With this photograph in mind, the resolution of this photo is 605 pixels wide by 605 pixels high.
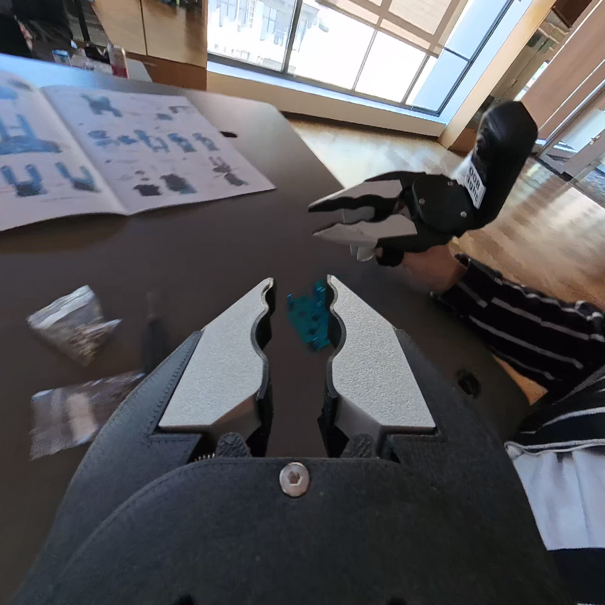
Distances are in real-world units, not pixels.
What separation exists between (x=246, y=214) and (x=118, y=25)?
9.203 feet

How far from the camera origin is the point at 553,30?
3.966 metres

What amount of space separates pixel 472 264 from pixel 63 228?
45.3 cm

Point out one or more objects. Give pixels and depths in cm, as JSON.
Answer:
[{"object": "blue metal bracket", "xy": [309, 322], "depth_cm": 26.2}, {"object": "striped sleeve", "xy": [523, 327], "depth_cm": 31.6}, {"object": "dark table", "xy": [212, 255], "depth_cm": 28.4}, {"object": "black screwdriver", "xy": [152, 327], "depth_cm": 20.9}]

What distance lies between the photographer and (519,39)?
3.862 m

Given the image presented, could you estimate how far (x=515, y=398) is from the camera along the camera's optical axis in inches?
11.93

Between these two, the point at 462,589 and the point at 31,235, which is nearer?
the point at 462,589

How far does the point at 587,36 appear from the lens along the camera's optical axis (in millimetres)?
4200

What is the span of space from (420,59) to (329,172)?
17.153 ft

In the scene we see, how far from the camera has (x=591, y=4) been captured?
156.26 inches

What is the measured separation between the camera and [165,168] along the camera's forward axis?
342mm

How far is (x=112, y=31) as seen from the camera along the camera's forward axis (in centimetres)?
189.8

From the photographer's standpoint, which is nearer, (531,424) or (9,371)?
(9,371)

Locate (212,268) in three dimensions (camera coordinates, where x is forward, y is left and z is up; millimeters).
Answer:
(274, 97, 37)

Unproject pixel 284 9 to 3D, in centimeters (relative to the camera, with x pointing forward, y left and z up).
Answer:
(277.8, 19.8, 320.6)

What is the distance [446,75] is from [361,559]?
6483 millimetres

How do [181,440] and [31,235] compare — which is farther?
[31,235]

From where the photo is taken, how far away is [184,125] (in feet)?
1.385
